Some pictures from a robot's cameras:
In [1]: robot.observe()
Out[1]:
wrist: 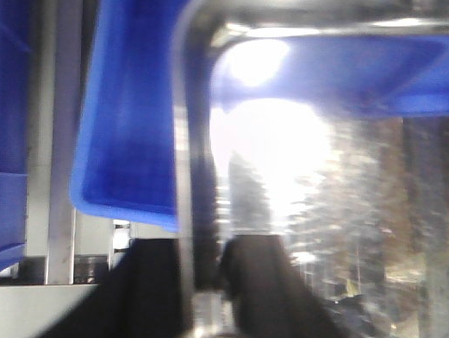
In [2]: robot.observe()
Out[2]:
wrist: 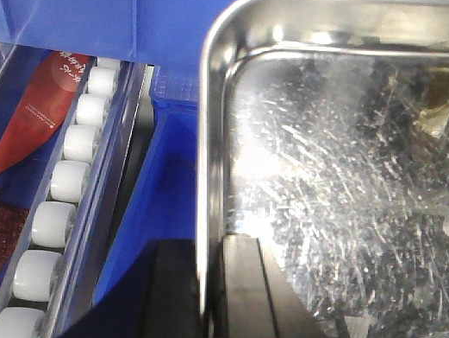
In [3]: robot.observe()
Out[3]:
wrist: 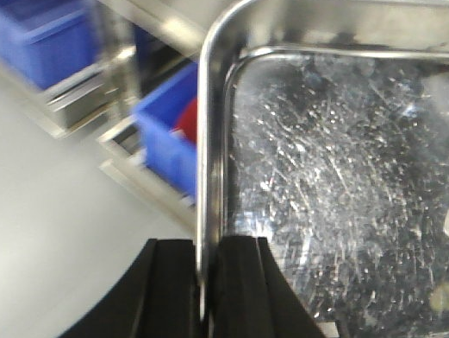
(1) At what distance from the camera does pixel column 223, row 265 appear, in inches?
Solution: 4.1 in.
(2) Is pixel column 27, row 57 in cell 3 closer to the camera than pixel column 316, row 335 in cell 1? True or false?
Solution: False.
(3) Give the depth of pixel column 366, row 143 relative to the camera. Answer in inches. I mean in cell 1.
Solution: 7.4 in.
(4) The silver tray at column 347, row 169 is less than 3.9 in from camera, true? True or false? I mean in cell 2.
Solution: False.
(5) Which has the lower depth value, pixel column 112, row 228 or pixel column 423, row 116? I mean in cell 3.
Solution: Pixel column 423, row 116.
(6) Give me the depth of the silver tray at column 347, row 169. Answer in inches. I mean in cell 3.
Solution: 6.3 in.
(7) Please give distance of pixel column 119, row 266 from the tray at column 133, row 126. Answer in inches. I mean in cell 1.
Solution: 21.3 in.
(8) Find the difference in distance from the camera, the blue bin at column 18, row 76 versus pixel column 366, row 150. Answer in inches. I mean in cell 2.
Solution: 6.9 in.
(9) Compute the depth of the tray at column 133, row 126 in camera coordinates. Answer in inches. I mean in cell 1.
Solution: 24.5 in.
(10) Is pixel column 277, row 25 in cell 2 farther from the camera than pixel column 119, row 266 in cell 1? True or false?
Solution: True.
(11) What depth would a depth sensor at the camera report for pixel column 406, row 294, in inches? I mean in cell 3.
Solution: 6.1 in.
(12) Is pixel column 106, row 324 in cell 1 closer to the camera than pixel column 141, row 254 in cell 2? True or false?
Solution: True.
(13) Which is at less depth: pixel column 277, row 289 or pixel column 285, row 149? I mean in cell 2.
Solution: Pixel column 277, row 289.
